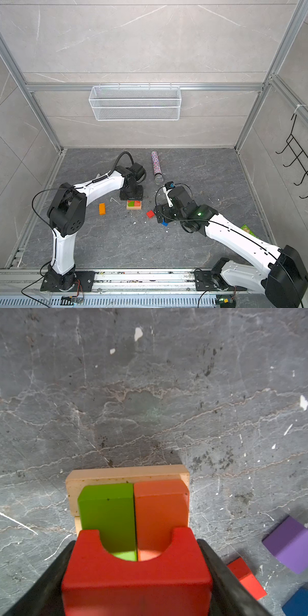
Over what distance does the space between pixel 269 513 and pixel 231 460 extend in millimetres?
56

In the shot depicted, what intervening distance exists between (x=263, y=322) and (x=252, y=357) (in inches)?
0.67

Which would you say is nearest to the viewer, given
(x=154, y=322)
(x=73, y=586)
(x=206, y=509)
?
(x=73, y=586)

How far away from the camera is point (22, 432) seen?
100 millimetres

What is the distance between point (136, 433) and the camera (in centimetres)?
10.9

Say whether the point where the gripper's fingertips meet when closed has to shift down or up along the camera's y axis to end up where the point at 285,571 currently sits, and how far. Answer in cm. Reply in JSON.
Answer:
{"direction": "down", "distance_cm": 4.4}

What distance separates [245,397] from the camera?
111 millimetres

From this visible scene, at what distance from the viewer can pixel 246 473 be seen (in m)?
0.130

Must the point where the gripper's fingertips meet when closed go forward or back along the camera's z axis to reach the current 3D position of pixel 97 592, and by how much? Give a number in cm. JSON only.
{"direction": "back", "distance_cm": 2.8}

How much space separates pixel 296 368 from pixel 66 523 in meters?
0.179

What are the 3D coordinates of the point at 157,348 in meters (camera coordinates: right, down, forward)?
(0.002, -0.060, 0.095)

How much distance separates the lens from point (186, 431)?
0.372ft

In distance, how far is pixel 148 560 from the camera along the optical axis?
0.255ft

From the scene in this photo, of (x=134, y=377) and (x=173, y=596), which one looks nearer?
(x=173, y=596)

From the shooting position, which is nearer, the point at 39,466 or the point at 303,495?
the point at 39,466

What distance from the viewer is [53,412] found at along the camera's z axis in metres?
0.098

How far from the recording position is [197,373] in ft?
0.336

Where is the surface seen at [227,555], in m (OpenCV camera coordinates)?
(0.060, 0.072, 0.154)

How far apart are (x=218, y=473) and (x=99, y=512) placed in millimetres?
84

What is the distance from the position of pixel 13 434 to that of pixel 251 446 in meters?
0.155

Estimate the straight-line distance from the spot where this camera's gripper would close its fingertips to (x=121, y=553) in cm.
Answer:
1.0

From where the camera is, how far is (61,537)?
0.419 ft

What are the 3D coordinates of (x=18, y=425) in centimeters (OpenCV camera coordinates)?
(-8.3, -2.1, 9.8)

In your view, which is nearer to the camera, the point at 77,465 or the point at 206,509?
the point at 77,465

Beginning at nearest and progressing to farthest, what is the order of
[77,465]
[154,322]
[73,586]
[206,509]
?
[73,586] < [154,322] < [77,465] < [206,509]

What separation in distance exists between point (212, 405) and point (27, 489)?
0.437ft

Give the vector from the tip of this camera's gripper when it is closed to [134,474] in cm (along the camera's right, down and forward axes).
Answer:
(-0.3, -3.9, 1.0)
